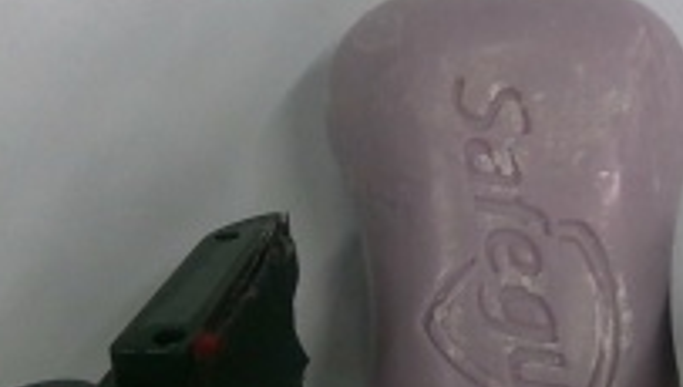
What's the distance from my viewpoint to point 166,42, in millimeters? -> about 132mm
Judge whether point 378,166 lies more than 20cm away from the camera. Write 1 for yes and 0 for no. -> 0
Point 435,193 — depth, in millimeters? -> about 92mm
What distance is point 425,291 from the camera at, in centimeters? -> about 9.0cm
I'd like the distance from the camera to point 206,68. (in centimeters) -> about 13.0cm
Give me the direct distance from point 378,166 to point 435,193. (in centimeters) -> about 1.0cm
